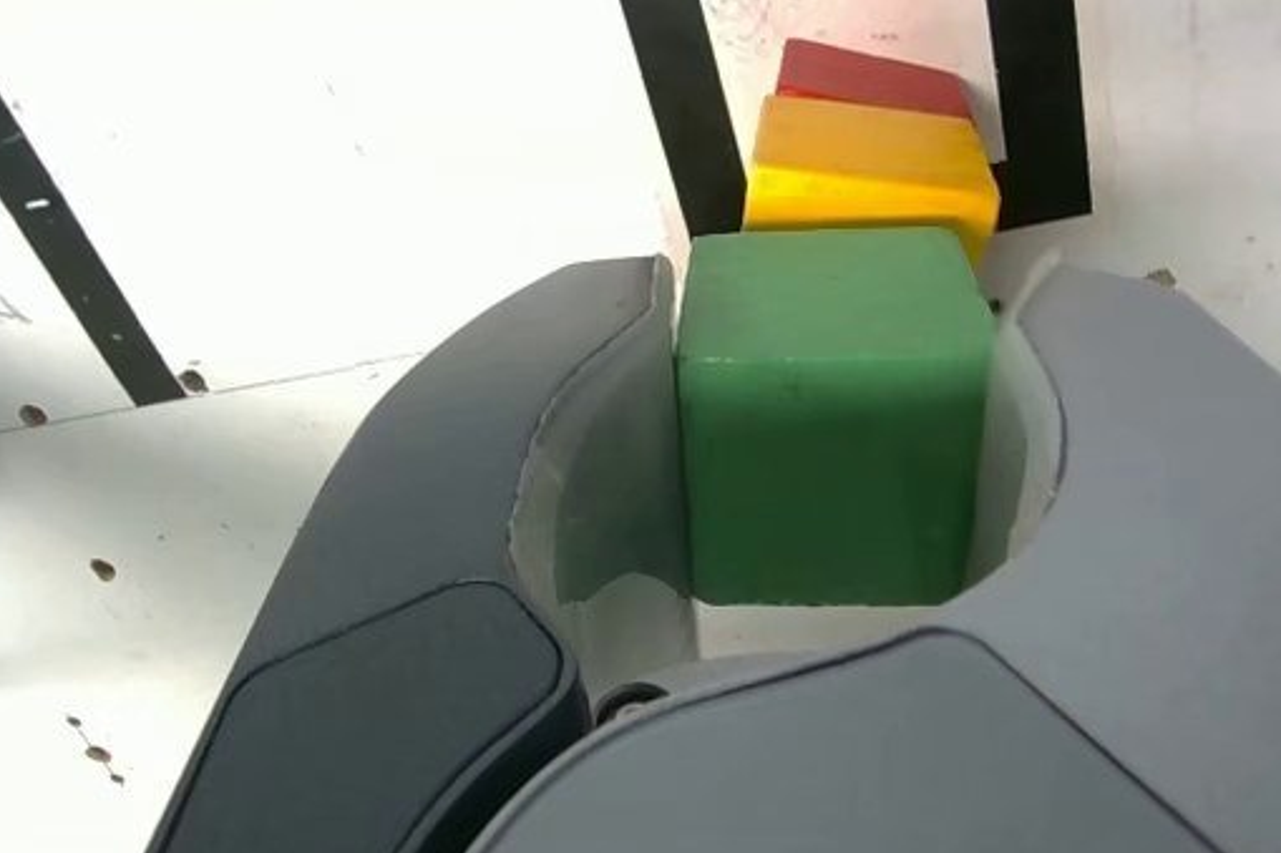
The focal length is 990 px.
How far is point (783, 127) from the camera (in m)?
0.174
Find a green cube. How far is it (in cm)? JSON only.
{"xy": [882, 489], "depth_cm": 11.7}
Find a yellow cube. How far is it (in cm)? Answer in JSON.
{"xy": [836, 167], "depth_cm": 15.8}
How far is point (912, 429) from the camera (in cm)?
11.3
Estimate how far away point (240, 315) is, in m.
0.286
